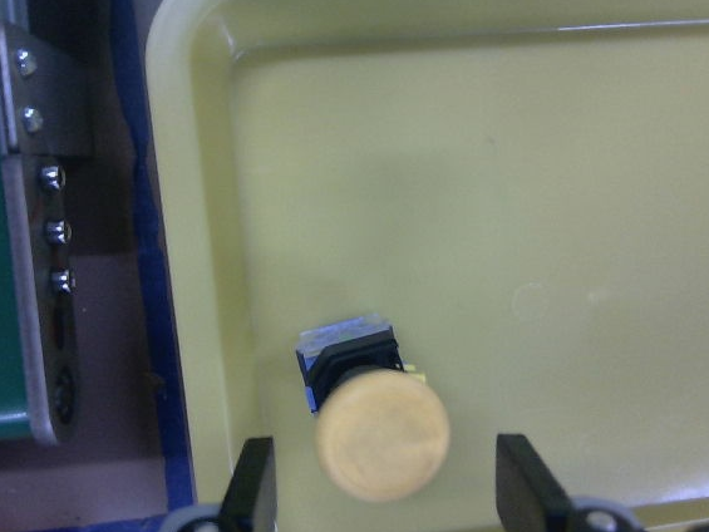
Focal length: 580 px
[request] What's the camera depth reading for the point at (542, 483)?
[A] 8.5in
[B] 5.0in
[reply] [B]
[request] Give the depth of the point at (151, 129) relative to the camera.
[A] 8.5in
[B] 14.8in
[C] 25.8in
[reply] [A]
[request] which is nearer, the point at (73, 382) or the point at (8, 40)
[A] the point at (73, 382)
[B] the point at (8, 40)
[reply] [B]
[request] In this photo, does the point at (321, 173) lie less than 4in from the point the shot was taken from?
[A] No
[B] Yes
[reply] [A]
[request] Find the distance between the point at (132, 449) and the camera.
[A] 6.4in
[B] 9.1in
[reply] [B]
